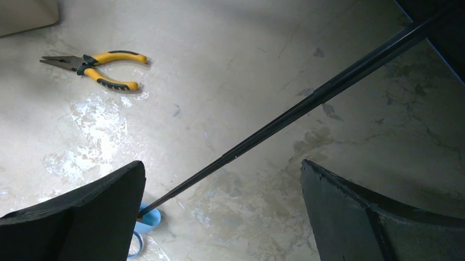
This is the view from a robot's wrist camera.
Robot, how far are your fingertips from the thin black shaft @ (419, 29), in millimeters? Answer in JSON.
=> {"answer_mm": 124}
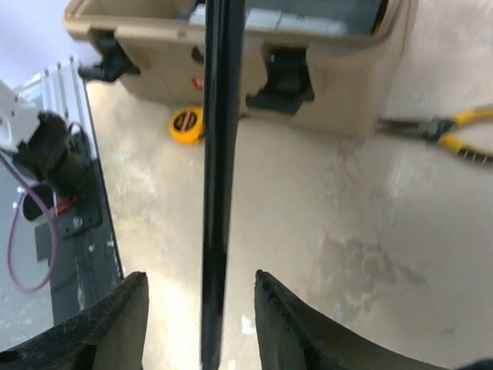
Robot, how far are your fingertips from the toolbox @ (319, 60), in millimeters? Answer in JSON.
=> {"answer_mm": 331}
